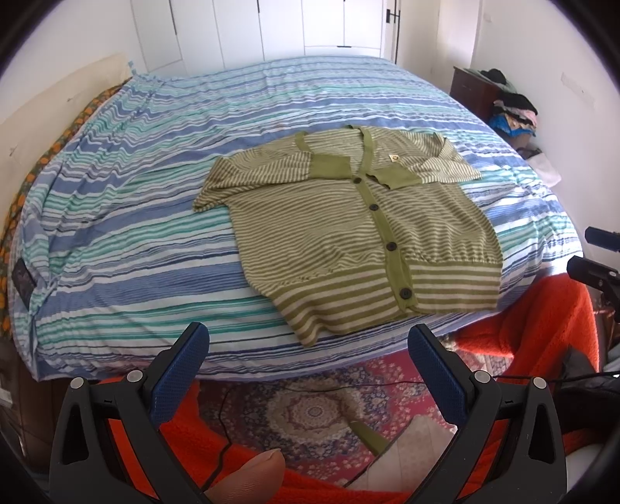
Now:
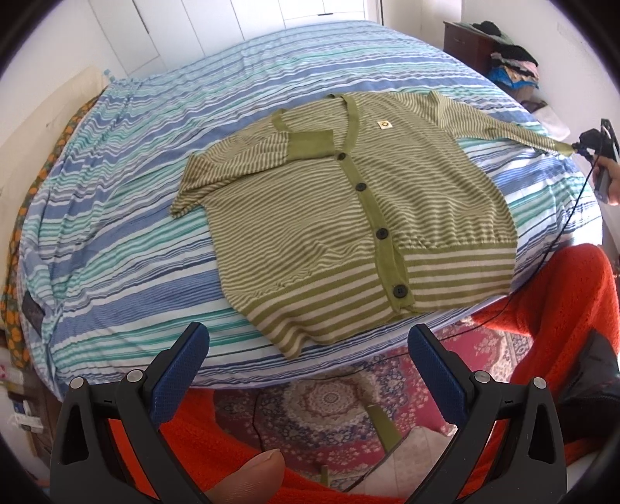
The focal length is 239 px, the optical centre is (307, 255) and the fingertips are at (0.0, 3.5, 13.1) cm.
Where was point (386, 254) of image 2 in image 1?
[395, 263]
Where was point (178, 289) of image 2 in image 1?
[196, 275]
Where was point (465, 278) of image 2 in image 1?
[459, 288]
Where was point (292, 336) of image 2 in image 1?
[311, 324]
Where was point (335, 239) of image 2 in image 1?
[351, 246]
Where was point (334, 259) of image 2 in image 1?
[351, 263]
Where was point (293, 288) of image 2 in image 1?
[316, 281]
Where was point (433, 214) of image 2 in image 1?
[434, 235]
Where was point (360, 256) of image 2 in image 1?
[373, 261]
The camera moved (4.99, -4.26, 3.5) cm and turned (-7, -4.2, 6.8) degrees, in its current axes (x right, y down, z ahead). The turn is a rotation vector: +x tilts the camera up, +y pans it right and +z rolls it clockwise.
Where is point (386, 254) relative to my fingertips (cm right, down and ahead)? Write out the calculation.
Match in image 1: (395, 263)
Lens distortion: small
Without the rotation = (395, 263) rotated by (7, 4.2, -6.8) degrees = (415, 222)
Shift in y = 222 - 254 = -32 px
Pixels from centre = 222 - 255 = -33 px
Depth = (focal length * move down - pixels from centre * move ahead) / shift = (239 * (-4.26) - (-33) * 3.5) / (-32) = (-1018.14 - (-115.5)) / (-32) = -902.64 / (-32) = 28.2 cm
Right of the camera ≈ 9.7 cm
Down from the camera ≈ -0.1 cm
From the fingertips = (right, down, depth) - fingertips = (9.7, -0.1, 28.2) - (0.0, 3.5, 13.1) = (9.7, -3.6, 15.1) cm
Between the fingers? no
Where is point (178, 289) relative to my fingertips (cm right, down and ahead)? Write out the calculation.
Match in image 1: (196, 275)
Lens distortion: too large to triangulate
Depth by eye ≈ 31.5 cm
Right of the camera ≈ -19.2 cm
Down from the camera ≈ 5.0 cm
From the fingertips = (right, down, depth) - fingertips = (-19.2, 5.0, 31.5) - (0.0, 3.5, 13.1) = (-19.2, 1.5, 18.4) cm
Between the fingers? no
